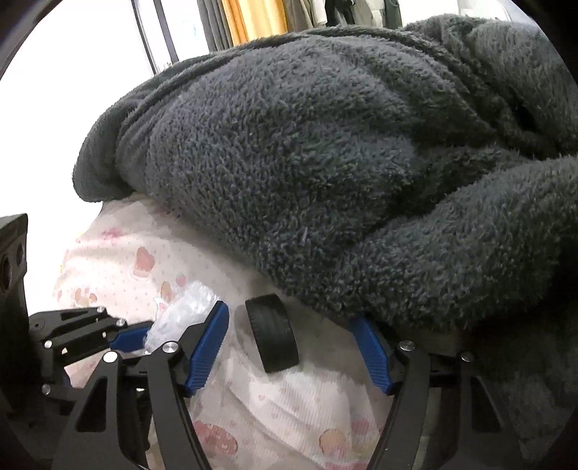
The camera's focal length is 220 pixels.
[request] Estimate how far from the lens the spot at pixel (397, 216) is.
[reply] 9.6cm
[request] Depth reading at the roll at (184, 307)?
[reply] 11.8cm
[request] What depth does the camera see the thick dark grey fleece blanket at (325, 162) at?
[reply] 9.6cm
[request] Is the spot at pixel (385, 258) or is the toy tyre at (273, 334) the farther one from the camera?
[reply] the toy tyre at (273, 334)
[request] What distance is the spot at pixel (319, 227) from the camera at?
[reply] 10.0cm
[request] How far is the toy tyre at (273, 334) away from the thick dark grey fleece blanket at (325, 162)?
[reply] 8.9cm
